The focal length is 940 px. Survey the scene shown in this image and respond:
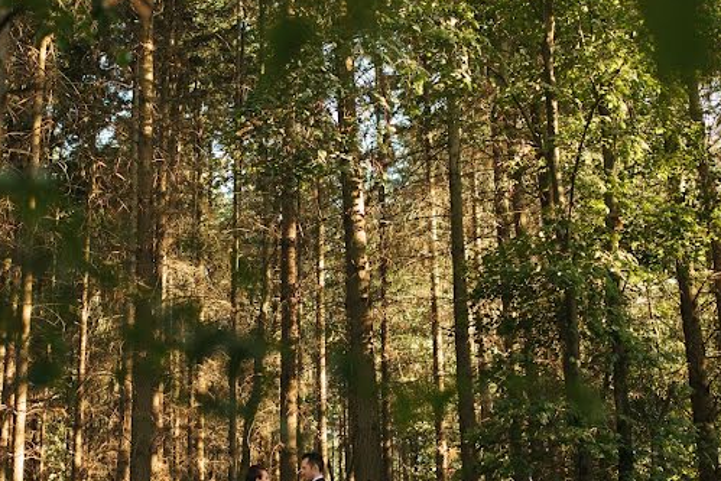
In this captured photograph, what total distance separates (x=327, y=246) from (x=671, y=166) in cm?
1574

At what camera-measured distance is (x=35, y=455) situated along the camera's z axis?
2214 centimetres

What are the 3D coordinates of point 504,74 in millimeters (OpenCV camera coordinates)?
(2131, -2462, 14422)

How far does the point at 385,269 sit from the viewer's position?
2265 centimetres

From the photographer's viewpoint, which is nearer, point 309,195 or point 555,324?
point 555,324

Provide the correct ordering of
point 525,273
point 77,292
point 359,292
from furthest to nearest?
1. point 359,292
2. point 525,273
3. point 77,292

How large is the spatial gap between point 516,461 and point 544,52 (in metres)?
5.64

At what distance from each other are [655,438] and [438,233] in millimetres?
13036

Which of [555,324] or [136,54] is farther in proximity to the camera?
[136,54]

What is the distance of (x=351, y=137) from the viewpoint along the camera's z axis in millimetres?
14095

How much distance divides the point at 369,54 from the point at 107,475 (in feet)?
94.7

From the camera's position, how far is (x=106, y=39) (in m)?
17.0

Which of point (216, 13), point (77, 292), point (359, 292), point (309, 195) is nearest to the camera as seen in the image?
point (77, 292)

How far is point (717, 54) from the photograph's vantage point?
122cm

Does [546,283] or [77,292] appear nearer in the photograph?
[77,292]

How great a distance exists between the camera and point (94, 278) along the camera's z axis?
1721mm

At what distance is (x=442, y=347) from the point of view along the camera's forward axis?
26.1 meters

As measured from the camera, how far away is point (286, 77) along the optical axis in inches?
58.1

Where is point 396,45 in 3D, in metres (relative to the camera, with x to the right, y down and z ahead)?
(0.06, -0.36, 1.77)

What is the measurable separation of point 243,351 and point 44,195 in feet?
1.30

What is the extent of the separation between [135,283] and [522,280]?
11458 millimetres

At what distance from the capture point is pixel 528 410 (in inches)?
425

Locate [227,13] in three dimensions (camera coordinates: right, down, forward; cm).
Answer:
(-274, -464, 1941)
